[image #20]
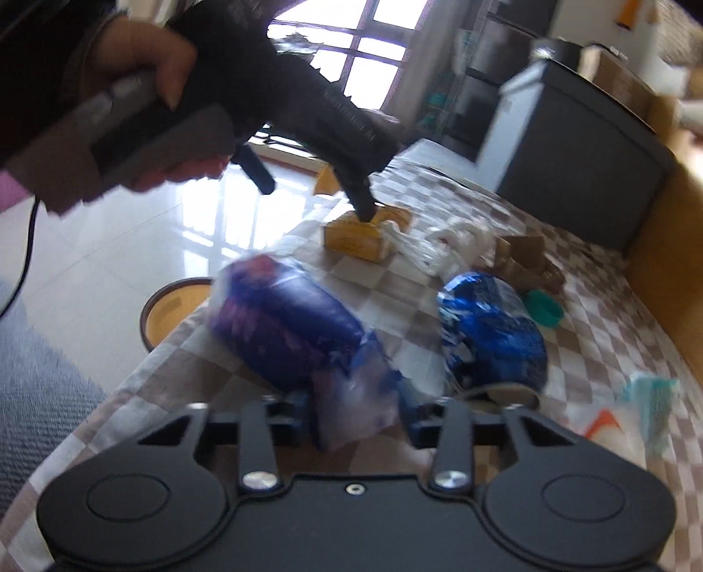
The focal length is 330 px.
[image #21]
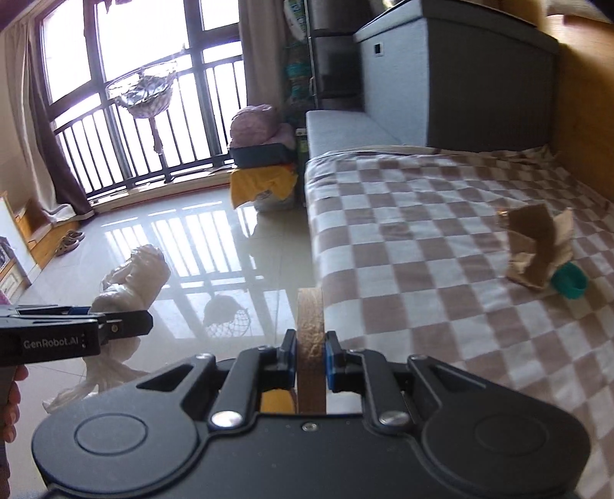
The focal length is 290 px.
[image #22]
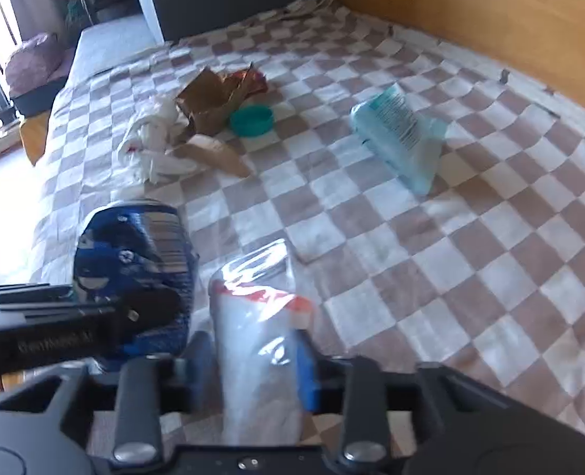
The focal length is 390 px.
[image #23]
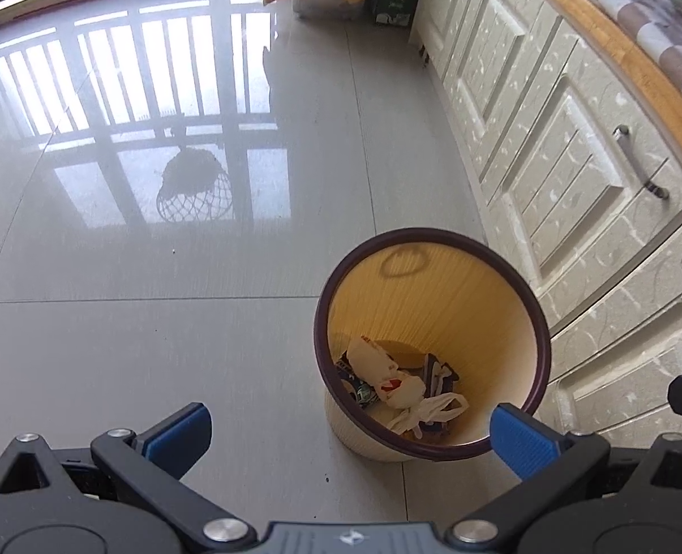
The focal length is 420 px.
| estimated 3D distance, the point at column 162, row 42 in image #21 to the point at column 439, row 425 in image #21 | 2.30 m. |
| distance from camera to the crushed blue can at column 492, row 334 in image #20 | 0.18 m. |
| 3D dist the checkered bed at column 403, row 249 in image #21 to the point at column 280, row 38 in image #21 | 1.65 m. |
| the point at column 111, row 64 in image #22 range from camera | 0.64 m. |
